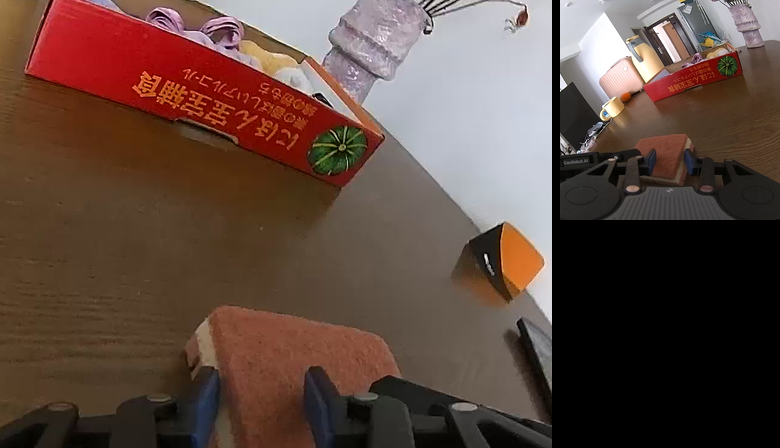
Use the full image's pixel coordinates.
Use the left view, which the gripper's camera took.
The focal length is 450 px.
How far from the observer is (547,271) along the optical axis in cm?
64.4

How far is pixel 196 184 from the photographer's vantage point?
1.014 feet

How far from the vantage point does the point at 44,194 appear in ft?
0.704

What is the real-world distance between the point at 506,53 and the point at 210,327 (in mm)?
833

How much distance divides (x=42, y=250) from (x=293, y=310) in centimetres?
14.2

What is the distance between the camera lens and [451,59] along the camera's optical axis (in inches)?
33.40

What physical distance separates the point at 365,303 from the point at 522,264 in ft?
1.402

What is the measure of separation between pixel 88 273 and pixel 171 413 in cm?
11.6

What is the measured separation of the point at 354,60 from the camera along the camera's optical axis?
2.430 feet

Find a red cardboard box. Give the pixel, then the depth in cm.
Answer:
(171, 74), 33.5 cm

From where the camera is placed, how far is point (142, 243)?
9.08 inches

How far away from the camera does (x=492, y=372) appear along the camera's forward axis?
1.157ft

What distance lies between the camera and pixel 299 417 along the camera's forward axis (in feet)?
0.496

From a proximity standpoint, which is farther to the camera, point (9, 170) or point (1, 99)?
point (1, 99)

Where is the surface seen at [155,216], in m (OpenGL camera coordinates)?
(-0.069, 0.005, -0.255)

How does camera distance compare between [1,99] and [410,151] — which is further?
[410,151]

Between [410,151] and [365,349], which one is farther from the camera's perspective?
[410,151]

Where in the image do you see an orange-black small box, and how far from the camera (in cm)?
(504, 262), 60.7 cm

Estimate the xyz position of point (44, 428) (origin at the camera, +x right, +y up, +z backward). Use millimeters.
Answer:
(-48, -41, -78)
